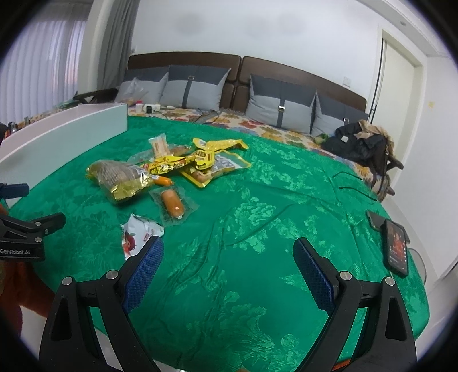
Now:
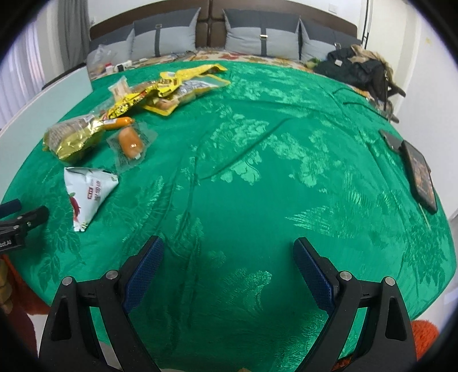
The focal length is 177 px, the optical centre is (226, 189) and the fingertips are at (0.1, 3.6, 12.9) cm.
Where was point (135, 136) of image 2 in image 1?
[178, 199]
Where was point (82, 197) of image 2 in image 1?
[140, 238]
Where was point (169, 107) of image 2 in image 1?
[204, 180]
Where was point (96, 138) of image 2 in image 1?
[143, 190]
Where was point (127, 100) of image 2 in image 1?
[168, 161]
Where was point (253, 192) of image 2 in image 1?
[259, 258]
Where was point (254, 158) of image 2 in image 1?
[263, 235]
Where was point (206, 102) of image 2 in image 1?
[230, 180]
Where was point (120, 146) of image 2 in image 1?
[164, 203]
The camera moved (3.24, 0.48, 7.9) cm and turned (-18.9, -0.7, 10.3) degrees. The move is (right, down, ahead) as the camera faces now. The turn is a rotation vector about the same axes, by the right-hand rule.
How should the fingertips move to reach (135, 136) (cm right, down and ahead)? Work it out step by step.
Same point in image 1: (178, 199)
Lens distortion: too large to triangulate
Estimated depth: about 18.0 cm
Right of the camera: about -10.6 cm
Down from the camera: about -6.2 cm
Offset = (right, down, depth) - fingertips = (-10.6, -6.2, 18.0) - (0.1, 3.6, 12.9) = (-10.7, -9.8, 5.1) cm
Between the fingers? no
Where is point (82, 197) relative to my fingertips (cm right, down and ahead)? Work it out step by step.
Same point in image 1: (140, 238)
Lens distortion: too large to triangulate
Estimated depth: about 11.4 cm
Right of the camera: about -12.4 cm
Down from the camera: about 0.7 cm
Offset = (right, down, depth) - fingertips = (-12.4, 0.7, 11.4) - (0.1, 3.6, 12.9) = (-12.5, -2.9, -1.5) cm
Between the fingers? no
